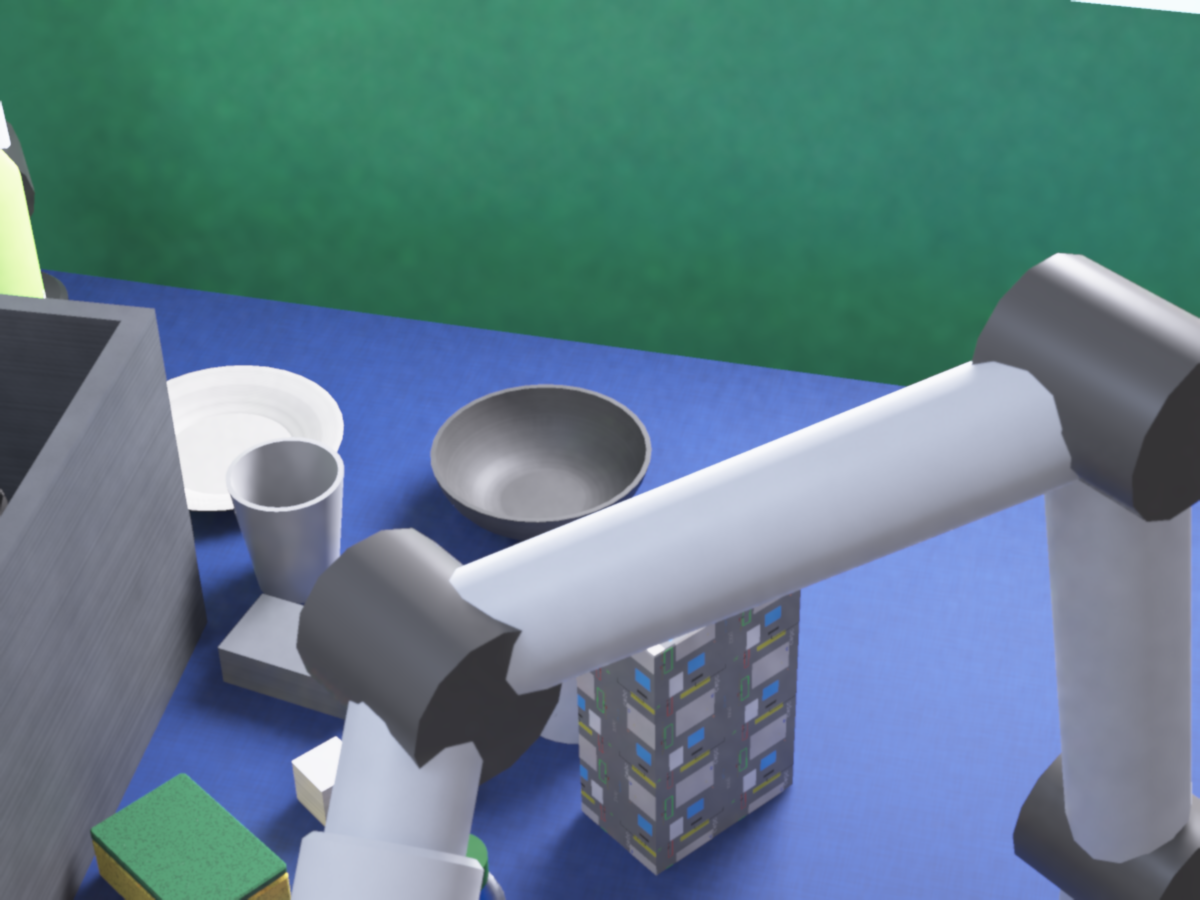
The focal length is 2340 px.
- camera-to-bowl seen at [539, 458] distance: 1.46 m
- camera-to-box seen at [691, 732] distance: 1.15 m
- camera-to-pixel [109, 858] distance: 1.18 m
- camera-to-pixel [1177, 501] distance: 0.81 m
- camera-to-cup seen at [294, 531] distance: 1.32 m
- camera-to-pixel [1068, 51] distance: 1.44 m
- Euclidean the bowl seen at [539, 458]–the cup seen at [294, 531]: 0.20 m
